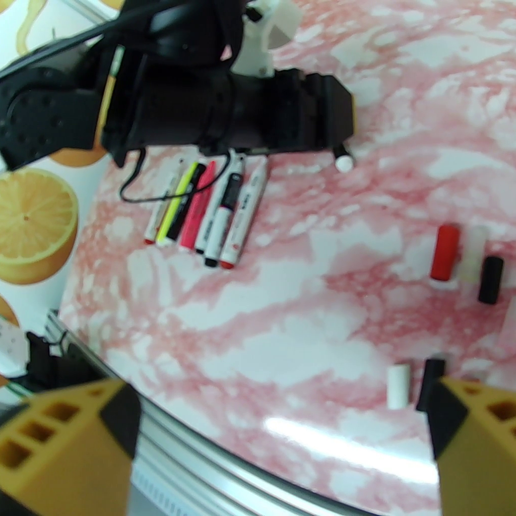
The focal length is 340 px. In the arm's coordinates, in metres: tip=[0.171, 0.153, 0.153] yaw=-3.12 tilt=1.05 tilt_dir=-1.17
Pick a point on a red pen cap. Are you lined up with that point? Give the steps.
Red pen cap: at (445, 253)
Spot straight below the gripper: (403, 395)
Offset right in the picture ≈ 0.042 m
Offset up in the picture ≈ 0.092 m
Picture right, in the arm's axes = (cos(yaw), sin(yaw)) = (cos(-3.12), sin(-3.12)) = (-1.000, -0.022)
Picture up, in the arm's axes = (-sin(yaw), cos(yaw)) = (0.022, -1.000)
Move = offset right × picture right + offset up × picture up = 0.042 × (-1.000, -0.022) + 0.092 × (0.022, -1.000) = (-0.040, -0.093) m
New position = tip + move = (0.171, 0.153) + (-0.040, -0.093) = (0.131, 0.060) m
Length of the move = √((-0.040)² + (-0.093)²) = 0.101 m
Lined up (within 0.02 m)? 0.101 ≥ 0.02, so no
